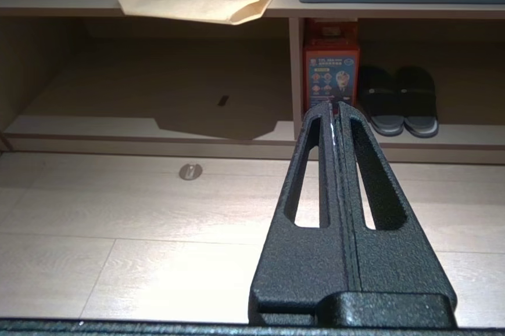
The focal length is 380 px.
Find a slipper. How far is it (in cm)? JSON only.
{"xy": [416, 88], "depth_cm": 104.2}
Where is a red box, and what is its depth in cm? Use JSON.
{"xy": [331, 35], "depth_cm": 95.4}
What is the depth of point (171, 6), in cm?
70.9
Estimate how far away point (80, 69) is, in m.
1.21
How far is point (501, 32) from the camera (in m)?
1.25
